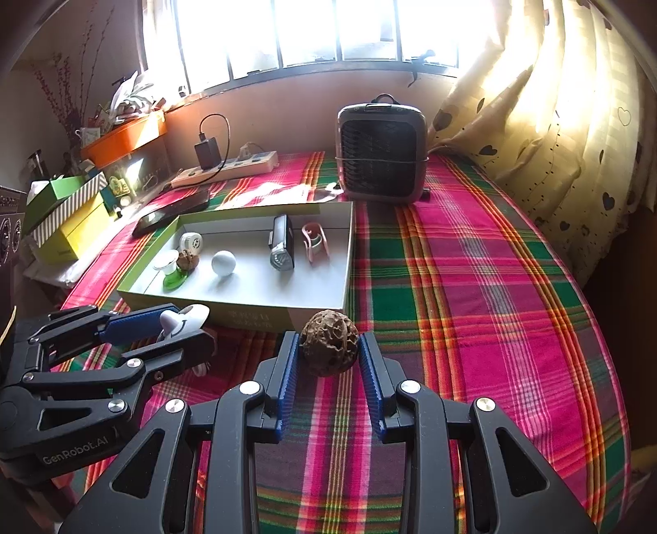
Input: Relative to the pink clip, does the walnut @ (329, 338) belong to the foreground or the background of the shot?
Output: the foreground
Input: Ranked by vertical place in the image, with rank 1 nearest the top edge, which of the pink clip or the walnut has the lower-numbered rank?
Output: the pink clip
